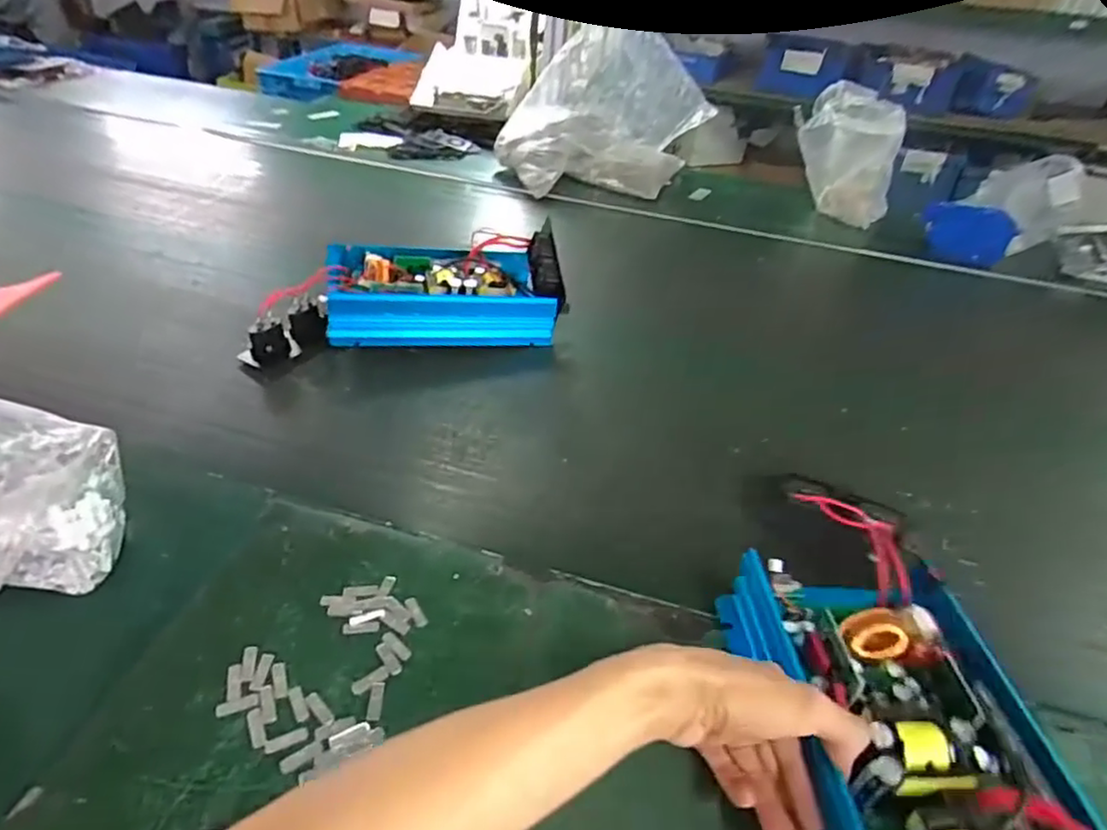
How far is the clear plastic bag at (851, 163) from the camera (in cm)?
110.3
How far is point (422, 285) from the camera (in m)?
0.76
